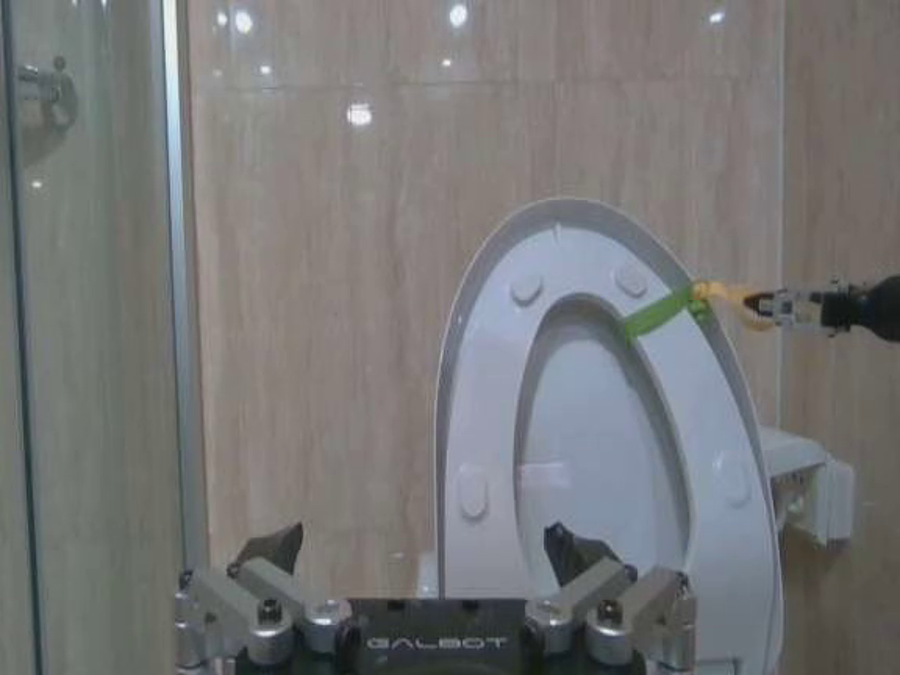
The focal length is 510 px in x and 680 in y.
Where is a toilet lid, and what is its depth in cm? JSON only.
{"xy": [578, 425], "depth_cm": 66.3}
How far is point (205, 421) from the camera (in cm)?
95.1
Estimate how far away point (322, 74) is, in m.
0.95
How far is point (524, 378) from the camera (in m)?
0.65
